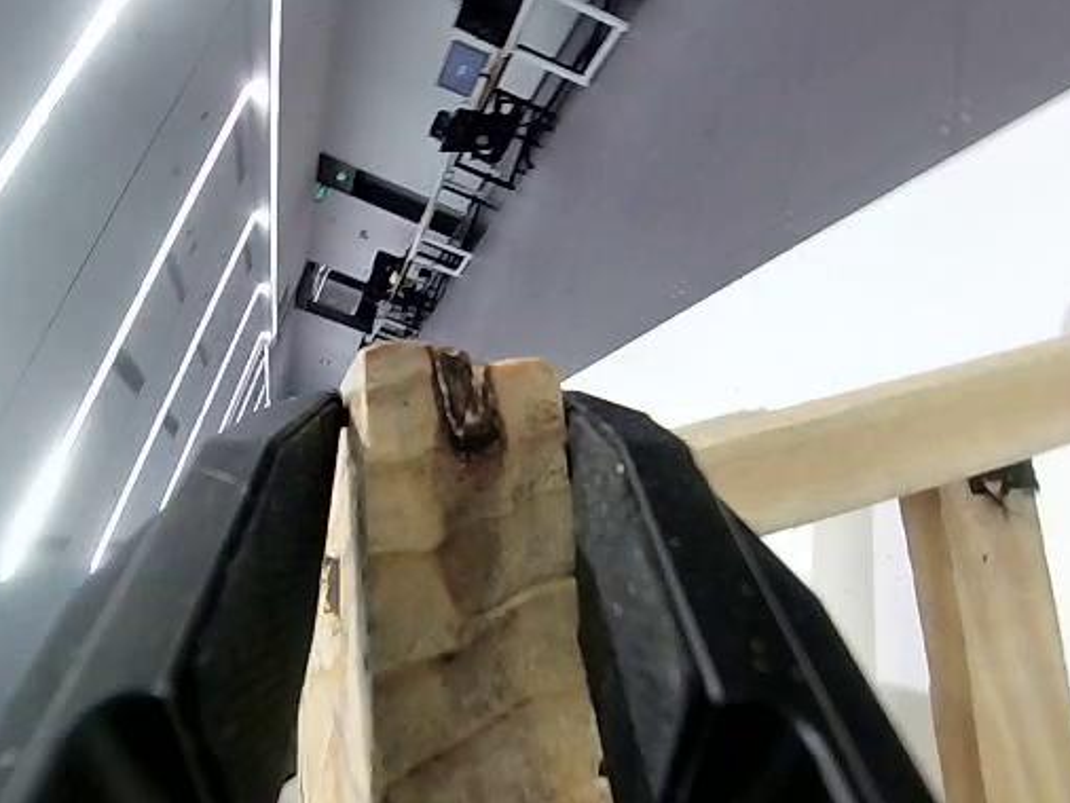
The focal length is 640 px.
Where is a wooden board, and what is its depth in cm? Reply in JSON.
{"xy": [804, 463], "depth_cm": 10.8}
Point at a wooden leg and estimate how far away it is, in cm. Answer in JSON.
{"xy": [965, 590], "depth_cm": 13.5}
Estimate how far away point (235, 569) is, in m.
0.061
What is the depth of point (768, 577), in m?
0.062
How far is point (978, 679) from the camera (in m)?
0.132
